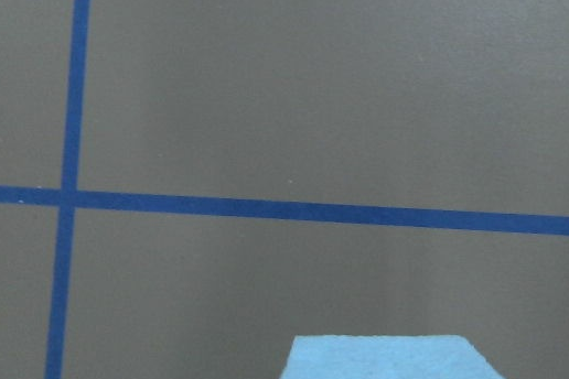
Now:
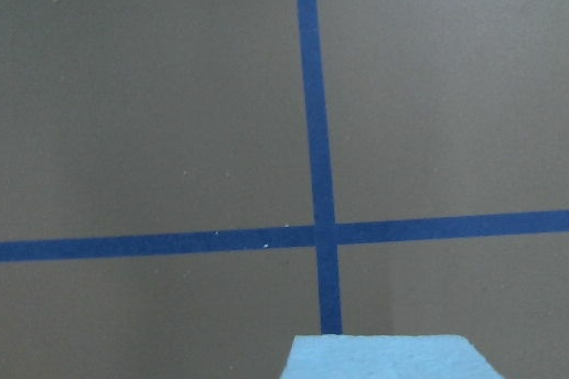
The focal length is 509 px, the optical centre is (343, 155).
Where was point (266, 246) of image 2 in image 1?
[21, 201]
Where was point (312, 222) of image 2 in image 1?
[59, 186]
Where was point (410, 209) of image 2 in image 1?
[136, 186]
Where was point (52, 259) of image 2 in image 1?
out of view
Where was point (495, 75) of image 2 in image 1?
[222, 81]
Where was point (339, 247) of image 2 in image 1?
[76, 209]
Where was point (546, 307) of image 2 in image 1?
[228, 277]
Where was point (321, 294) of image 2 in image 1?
[57, 245]
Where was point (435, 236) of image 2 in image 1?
[151, 209]
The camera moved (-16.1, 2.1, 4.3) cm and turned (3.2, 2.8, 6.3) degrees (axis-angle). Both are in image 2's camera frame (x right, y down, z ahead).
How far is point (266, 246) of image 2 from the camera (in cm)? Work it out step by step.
Match in image 1: (21, 201)
Lens distortion: small
Without the rotation = (21, 201) rotated by (-3.2, -2.8, -6.3) degrees = (-9, 270)
Disparity in x = -9 - 266 = -275 px
Pixels from centre = -9 - 343 = -352 px
Depth = (focal length · move right - pixels from centre · move ahead) / disparity = (509 · (-16.1) - (-352) · 4.3) / (-275) = (-8194.9 - (-1513.6)) / (-275) = -6681.3 / (-275) = 24.3 cm
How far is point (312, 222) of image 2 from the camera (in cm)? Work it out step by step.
Match in image 1: (59, 186)
Lens distortion: small
Without the rotation = (59, 186) rotated by (-3.2, -2.8, -6.3) degrees = (30, 250)
Disparity in x = 30 - 312 = -282 px
Pixels from centre = 30 - 343 = -313 px
Depth = (focal length · move right - pixels from centre · move ahead) / disparity = (509 · (-16.1) - (-313) · 4.3) / (-282) = (-8194.9 - (-1345.9)) / (-282) = -6849 / (-282) = 24.3 cm
